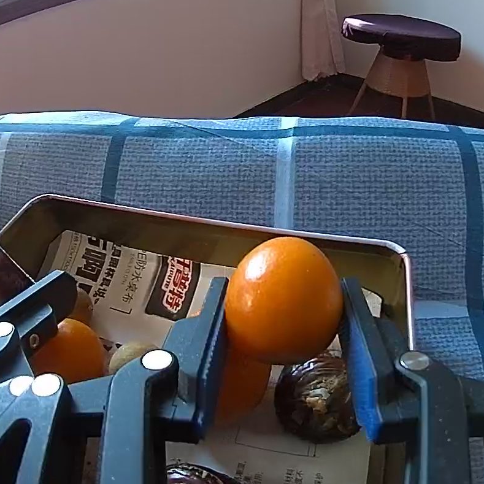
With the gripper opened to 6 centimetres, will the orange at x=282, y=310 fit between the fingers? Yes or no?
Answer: Yes
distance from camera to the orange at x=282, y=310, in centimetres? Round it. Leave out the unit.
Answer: 9
